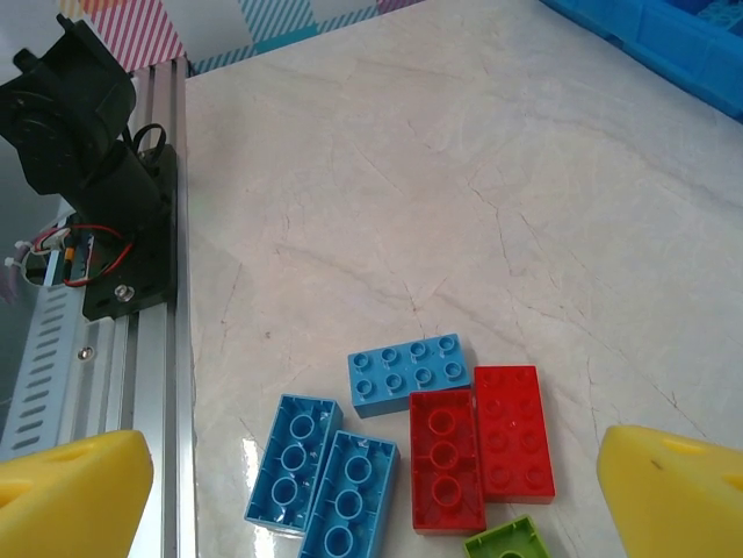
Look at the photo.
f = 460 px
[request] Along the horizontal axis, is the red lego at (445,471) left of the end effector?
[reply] No.
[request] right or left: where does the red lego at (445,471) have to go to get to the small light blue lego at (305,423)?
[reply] Left.
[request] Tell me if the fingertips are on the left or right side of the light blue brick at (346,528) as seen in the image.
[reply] Right.
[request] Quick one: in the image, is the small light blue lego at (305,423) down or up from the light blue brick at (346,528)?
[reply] Up.
